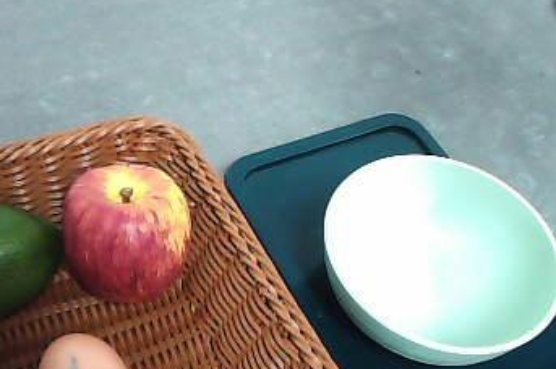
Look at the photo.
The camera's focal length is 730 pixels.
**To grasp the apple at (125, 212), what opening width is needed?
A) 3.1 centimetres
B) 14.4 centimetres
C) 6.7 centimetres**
C

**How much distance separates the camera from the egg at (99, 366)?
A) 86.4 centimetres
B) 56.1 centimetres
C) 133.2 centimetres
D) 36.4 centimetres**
D

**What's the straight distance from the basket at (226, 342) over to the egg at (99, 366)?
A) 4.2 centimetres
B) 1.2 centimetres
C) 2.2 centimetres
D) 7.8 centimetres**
D

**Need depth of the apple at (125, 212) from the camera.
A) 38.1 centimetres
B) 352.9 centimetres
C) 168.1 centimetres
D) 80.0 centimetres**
A

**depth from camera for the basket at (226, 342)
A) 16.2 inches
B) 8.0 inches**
A

